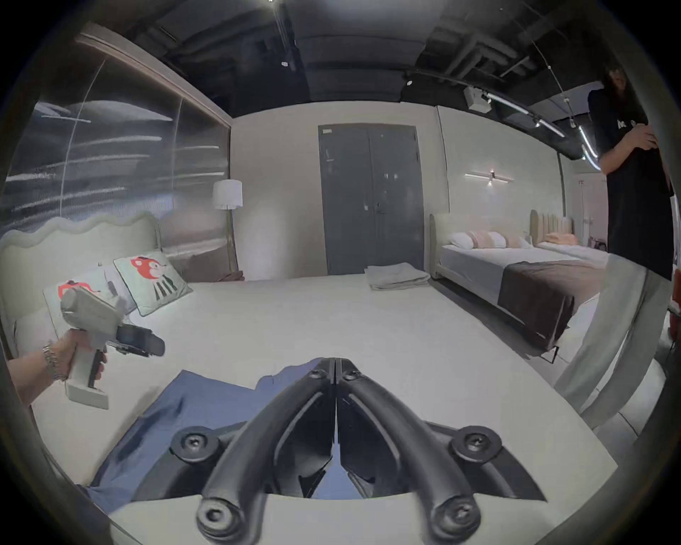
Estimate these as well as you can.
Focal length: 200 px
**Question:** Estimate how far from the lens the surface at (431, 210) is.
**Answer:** 269.0 centimetres.

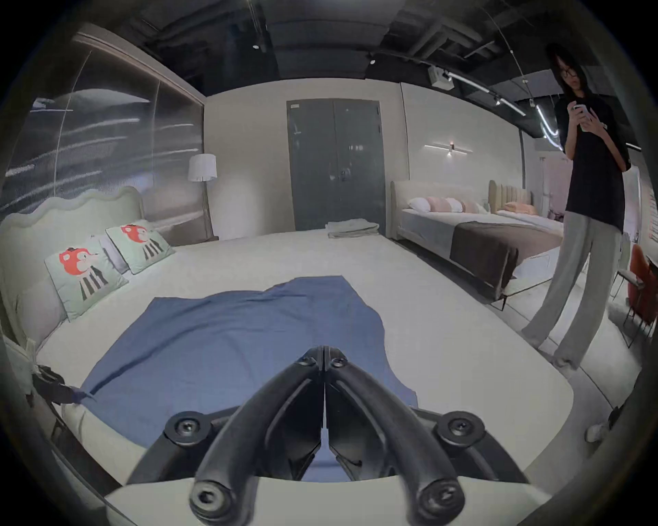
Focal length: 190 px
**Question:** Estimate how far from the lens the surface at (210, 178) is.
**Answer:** 199.6 centimetres.

